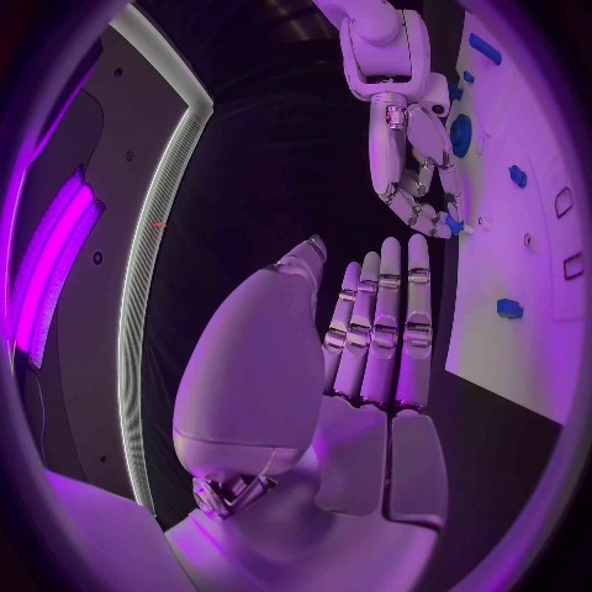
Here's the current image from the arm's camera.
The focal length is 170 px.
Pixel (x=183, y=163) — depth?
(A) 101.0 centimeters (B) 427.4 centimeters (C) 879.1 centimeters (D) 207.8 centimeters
(A)
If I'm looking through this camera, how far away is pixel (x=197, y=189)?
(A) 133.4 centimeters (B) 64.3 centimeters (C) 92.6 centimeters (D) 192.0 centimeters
(C)
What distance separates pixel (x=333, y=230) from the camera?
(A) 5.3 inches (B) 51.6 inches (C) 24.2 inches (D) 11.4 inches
(C)
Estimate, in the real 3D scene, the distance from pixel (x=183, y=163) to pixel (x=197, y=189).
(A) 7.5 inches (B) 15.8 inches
(B)
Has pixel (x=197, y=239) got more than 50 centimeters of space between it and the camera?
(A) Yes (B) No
(A)
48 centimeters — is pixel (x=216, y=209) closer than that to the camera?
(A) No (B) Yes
(A)
